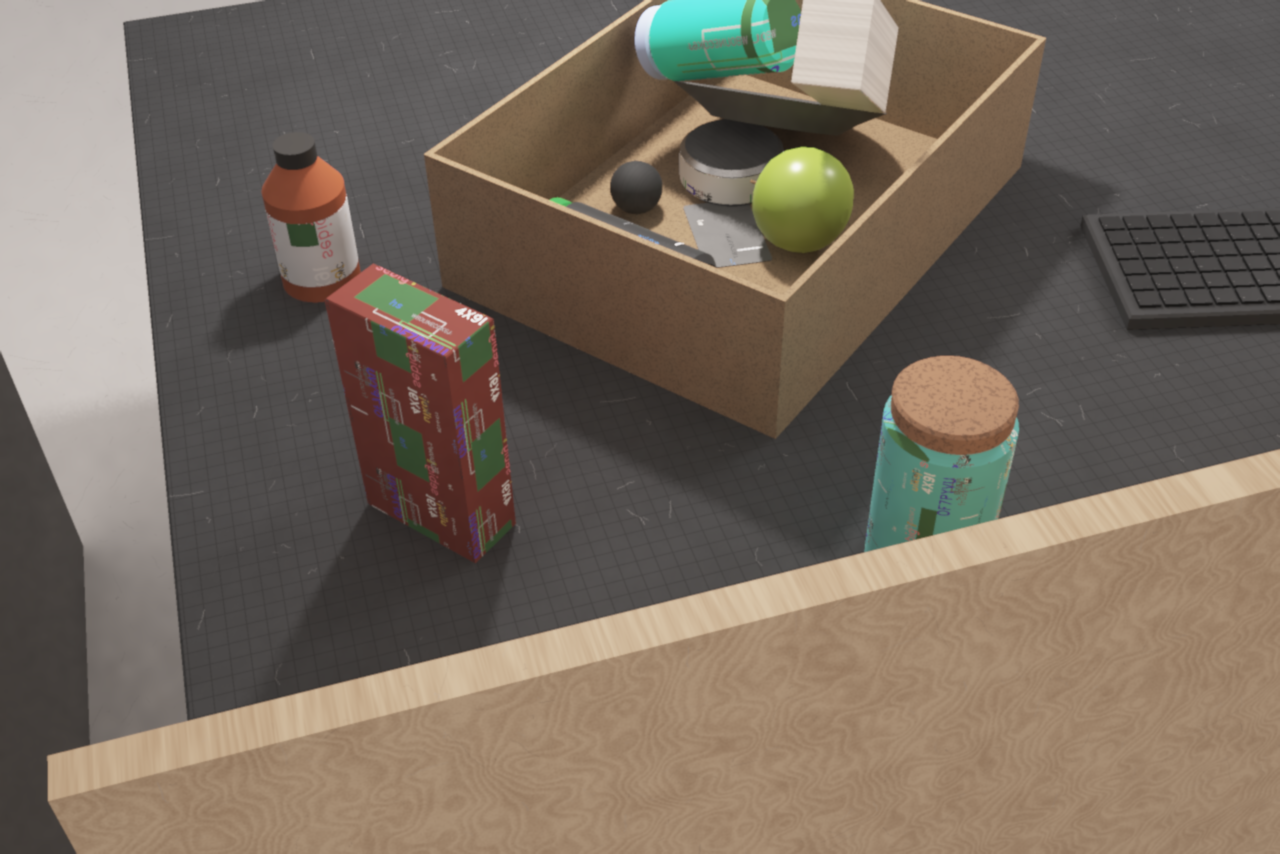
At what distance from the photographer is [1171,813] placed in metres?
0.813

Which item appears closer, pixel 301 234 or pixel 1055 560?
pixel 1055 560

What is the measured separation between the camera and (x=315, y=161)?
3.417 ft

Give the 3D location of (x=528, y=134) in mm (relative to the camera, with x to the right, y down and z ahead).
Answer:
(-87, -227, 1117)

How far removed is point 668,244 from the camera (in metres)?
1.031

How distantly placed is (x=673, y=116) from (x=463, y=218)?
1.012 ft

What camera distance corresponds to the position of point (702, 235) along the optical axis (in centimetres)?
114.7

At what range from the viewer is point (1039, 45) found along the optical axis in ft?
3.700

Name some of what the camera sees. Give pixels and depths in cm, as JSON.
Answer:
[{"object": "box", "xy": [425, 409], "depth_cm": 83.1}, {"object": "can", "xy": [726, 160], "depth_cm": 116.1}]

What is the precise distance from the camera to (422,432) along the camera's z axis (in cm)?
84.8

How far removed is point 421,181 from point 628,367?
303mm

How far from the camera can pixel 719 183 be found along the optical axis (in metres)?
1.157

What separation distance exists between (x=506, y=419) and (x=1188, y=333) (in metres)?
0.504

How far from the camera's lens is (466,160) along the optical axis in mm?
1064

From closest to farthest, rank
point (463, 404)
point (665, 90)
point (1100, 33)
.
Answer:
1. point (463, 404)
2. point (665, 90)
3. point (1100, 33)

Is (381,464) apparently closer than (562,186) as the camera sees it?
Yes

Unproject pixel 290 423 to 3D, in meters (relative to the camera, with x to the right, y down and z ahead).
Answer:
(-0.244, -0.002, 1.001)

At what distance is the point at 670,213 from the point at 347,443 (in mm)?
345
